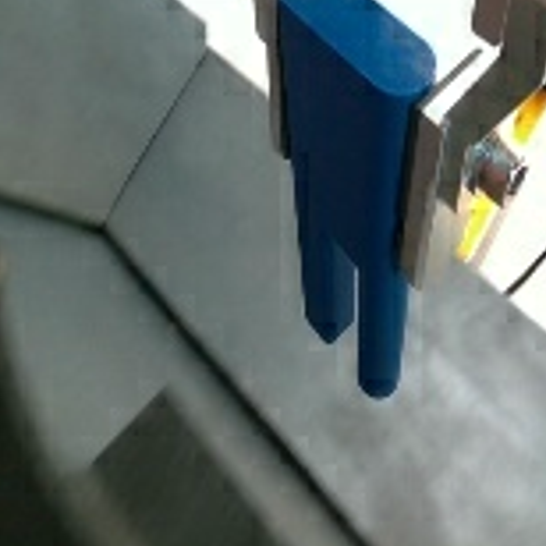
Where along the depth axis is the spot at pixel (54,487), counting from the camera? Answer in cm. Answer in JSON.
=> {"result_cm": 13.9}
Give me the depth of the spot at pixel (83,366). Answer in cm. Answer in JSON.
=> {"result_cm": 30.9}
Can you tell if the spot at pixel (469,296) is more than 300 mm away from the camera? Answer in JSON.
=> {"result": true}
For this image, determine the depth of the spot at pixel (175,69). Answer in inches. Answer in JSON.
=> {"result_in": 22.1}
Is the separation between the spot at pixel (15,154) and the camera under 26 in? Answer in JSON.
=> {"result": true}
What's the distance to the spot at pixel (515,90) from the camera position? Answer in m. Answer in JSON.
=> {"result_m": 0.097}
